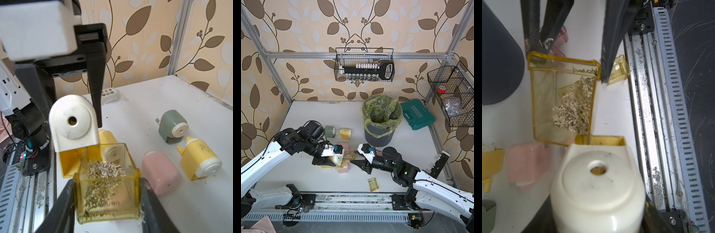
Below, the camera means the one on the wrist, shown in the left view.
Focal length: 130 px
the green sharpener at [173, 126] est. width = 87 mm
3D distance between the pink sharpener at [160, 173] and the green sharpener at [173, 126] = 151 mm
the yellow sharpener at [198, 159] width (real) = 84 mm
